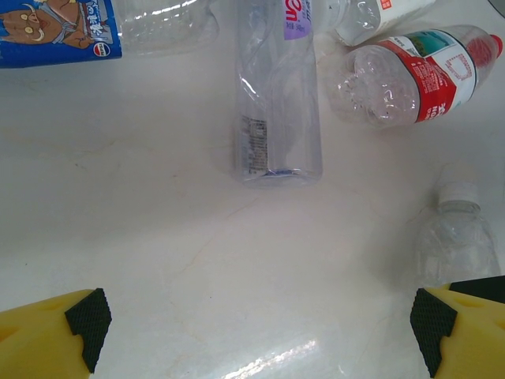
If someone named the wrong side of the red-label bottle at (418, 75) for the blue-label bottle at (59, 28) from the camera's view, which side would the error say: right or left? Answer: right
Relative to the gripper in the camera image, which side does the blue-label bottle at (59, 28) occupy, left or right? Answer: left
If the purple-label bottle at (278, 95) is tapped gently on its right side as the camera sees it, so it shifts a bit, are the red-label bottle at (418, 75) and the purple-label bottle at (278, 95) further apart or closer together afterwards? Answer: further apart
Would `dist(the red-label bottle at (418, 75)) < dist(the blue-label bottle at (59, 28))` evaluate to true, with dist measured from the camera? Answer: no
